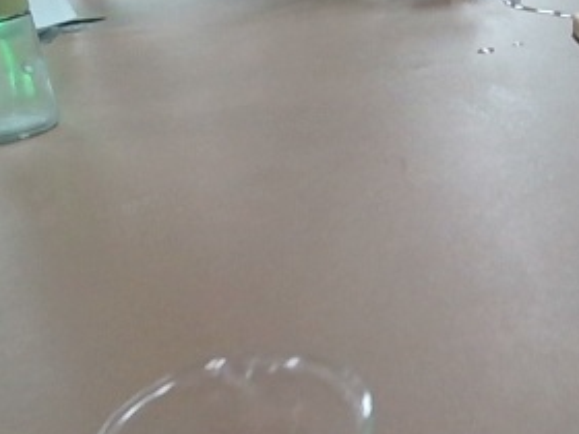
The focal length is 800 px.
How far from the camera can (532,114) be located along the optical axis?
48.3cm

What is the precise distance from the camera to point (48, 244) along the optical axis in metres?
0.399

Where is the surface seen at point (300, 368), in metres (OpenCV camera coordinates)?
(0.004, 0.049, 0.255)

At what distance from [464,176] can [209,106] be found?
10.58 inches

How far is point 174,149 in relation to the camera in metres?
0.522

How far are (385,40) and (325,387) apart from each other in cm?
57.1

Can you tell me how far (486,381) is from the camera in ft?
0.776

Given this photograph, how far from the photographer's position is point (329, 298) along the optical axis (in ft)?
0.988

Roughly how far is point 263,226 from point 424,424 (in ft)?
0.570

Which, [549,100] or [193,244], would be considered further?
[549,100]

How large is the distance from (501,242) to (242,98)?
0.346 meters

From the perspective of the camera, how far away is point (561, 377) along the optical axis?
0.232 m

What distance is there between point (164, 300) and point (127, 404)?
2.87 inches

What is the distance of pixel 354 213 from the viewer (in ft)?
1.234

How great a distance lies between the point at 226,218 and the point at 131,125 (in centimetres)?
23.3

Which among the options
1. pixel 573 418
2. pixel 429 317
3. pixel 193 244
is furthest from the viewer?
pixel 193 244

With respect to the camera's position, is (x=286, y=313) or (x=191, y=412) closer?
(x=191, y=412)

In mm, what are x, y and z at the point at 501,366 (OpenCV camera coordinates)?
(66, 47, 242)

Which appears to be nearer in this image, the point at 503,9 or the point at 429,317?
the point at 429,317

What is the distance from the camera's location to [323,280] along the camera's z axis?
317 mm

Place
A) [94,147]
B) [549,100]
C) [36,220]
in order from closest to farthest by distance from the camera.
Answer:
[36,220]
[549,100]
[94,147]

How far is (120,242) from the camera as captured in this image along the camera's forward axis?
15.18 inches

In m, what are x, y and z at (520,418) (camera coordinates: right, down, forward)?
(0.065, 0.056, 0.217)
